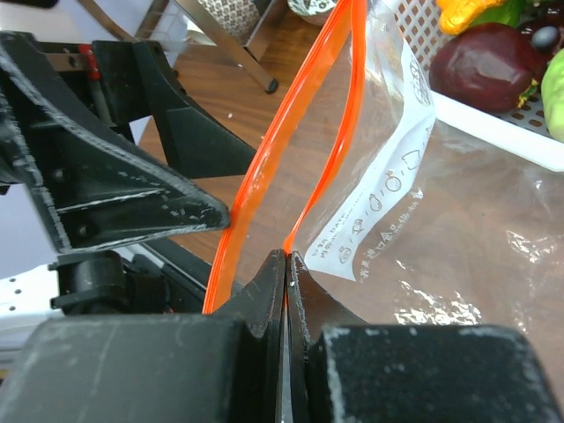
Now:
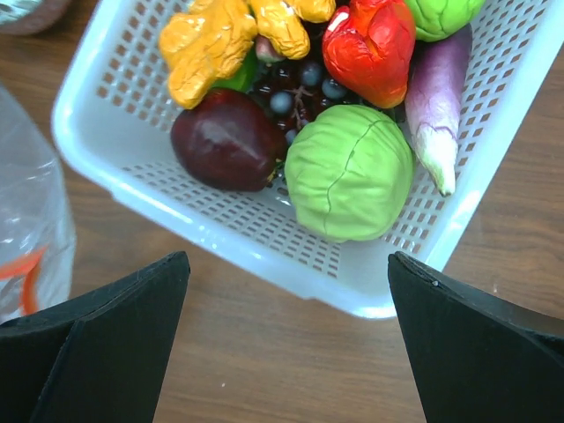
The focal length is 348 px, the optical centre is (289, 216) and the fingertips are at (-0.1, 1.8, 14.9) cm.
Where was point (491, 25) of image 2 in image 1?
out of view
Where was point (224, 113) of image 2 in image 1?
[487, 36]
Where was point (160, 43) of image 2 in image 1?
out of view
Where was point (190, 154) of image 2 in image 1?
[448, 73]
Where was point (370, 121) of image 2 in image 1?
out of view
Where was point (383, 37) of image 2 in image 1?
out of view
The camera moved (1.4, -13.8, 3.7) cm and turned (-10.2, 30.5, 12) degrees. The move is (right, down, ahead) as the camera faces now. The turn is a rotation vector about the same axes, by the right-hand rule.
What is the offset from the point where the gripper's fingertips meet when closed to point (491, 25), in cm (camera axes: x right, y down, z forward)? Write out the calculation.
Match in image 1: out of view, so can't triangulate
Depth by eye ≈ 26.0 cm
Right of the camera ≈ 15.4 cm
Down from the camera ≈ -14.6 cm
Offset = (right, down, depth) − fingertips = (15.4, -14.6, 26.0) − (-0.1, 1.8, 14.9) = (15.5, -16.4, 11.1) cm
Between the fingers? no
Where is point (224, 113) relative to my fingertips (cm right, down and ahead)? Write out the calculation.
Match in image 1: (487, 36)
Lens distortion: small
With the camera's turn undone = (487, 36) rotated by (10.2, -30.5, -12) degrees = (248, -43)
Parallax in y = -43 − 113 = -156 px
Pixels from centre = -43 − 216 = -259 px
Depth = (focal length × move down − pixels from centre × move ahead) / parallax = (348 × (-13.8) − (-259) × 3.7) / (-156) = (-4802.4 − (-958.3)) / (-156) = -3844.1 / (-156) = 24.6 cm
Right of the camera = (x − centre x) × depth / focal length = (224 − 289) × 24.6 / 348 = -4.6 cm
Down from the camera = (y − centre y) × depth / focal length = (113 − 216) × 24.6 / 348 = -7.3 cm
Offset = (right, down, depth) − fingertips = (-4.6, -7.3, 24.6) − (-0.1, 1.8, 14.9) = (-4.5, -9.1, 9.7) cm
Between the fingers? no
